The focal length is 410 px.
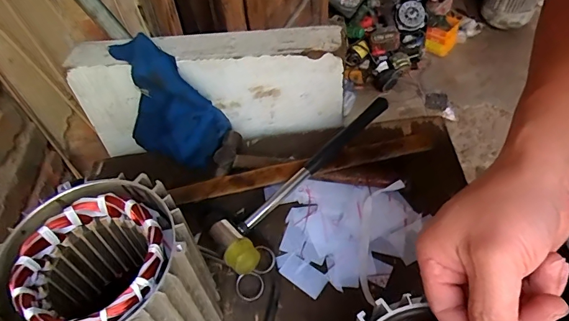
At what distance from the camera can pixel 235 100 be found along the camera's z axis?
1.741 ft

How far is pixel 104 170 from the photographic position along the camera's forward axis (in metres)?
0.508

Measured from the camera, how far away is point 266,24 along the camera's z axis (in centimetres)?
86.8

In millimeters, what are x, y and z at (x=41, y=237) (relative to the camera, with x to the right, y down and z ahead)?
(-181, 57, 304)

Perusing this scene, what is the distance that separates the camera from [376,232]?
0.452 m

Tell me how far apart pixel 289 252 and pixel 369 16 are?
1175 millimetres

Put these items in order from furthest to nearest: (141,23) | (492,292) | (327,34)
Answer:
1. (141,23)
2. (327,34)
3. (492,292)

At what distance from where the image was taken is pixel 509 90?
1.315 m

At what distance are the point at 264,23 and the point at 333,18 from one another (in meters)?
0.585

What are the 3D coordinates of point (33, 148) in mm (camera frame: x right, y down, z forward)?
(-363, -17, 588)

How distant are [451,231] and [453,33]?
1.353m

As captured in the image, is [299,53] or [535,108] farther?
[299,53]

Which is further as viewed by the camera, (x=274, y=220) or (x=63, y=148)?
(x=63, y=148)

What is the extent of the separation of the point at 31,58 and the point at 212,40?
24.4 cm

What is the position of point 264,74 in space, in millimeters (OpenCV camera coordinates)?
(-25, -105, 502)

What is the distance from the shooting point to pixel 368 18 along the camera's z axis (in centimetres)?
142.2

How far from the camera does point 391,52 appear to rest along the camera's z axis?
56.12 inches

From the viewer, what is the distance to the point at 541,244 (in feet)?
0.721

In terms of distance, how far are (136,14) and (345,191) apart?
43.3cm

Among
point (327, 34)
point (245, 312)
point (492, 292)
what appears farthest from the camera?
point (327, 34)

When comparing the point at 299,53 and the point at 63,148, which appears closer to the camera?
the point at 299,53

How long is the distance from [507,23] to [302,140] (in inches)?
50.86

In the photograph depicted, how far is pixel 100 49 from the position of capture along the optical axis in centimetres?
48.2
